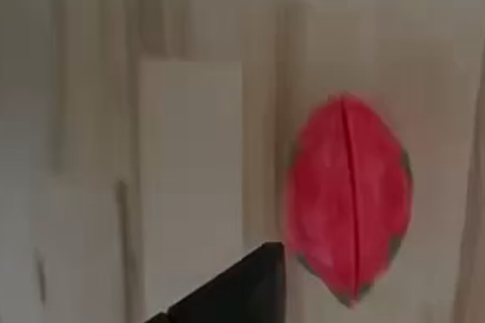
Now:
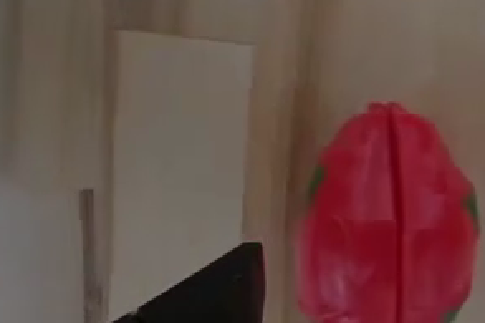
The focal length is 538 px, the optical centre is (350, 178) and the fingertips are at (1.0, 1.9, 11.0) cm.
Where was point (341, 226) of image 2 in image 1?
[313, 189]
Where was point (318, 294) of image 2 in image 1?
[302, 233]
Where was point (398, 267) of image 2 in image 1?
[354, 214]
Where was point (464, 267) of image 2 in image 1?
[403, 209]
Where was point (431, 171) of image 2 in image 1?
[373, 143]
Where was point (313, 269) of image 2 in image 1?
[295, 220]
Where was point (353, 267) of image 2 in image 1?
[323, 217]
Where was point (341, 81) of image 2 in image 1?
[309, 82]
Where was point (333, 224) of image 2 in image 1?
[307, 189]
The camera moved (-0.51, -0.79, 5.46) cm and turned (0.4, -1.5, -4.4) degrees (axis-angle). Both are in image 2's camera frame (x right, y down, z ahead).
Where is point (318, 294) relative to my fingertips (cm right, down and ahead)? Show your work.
Same point in image 1: (302, 233)
Lens distortion: small
Corrected for the turn = (302, 233) rotated by (-0.4, 1.5, 4.4) degrees = (312, 233)
Parallax in y = 233 - 294 = -61 px
Pixels from centre = 233 - 178 = 55 px
Depth = (focal length * move down - pixels from centre * move ahead) / parallax = (538 * (-0.79) - 55 * 5.46) / (-61) = (-425.02 - 300.3) / (-61) = -725.32 / (-61) = 11.9 cm
Right of the camera = (x - centre x) * depth / focal length = (318 - 350) * 11.9 / 538 = -0.7 cm
Down from the camera = (y - centre y) * depth / focal length = (294 - 178) * 11.9 / 538 = 2.6 cm
From the fingertips = (right, down, depth) - fingertips = (-0.7, 2.6, 11.9) - (1.0, 1.9, 11.0) = (-1.7, 0.7, 0.9) cm
Between the fingers? maybe
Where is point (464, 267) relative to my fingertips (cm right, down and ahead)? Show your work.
Same point in image 1: (403, 209)
Lens distortion: small
Corrected for the turn = (403, 209) rotated by (-0.4, 1.5, 4.4) degrees = (415, 217)
Parallax in y = 217 - 267 = -50 px
Pixels from centre = 217 - 178 = 39 px
Depth = (focal length * move down - pixels from centre * move ahead) / parallax = (538 * (-0.79) - 39 * 5.46) / (-50) = (-425.02 - 212.94) / (-50) = -637.96 / (-50) = 12.8 cm
Right of the camera = (x - centre x) * depth / focal length = (464 - 350) * 12.8 / 538 = 2.7 cm
Down from the camera = (y - centre y) * depth / focal length = (267 - 178) * 12.8 / 538 = 2.1 cm
From the fingertips = (right, down, depth) - fingertips = (2.7, 2.1, 12.8) - (1.0, 1.9, 11.0) = (1.7, 0.2, 1.8) cm
Between the fingers? no
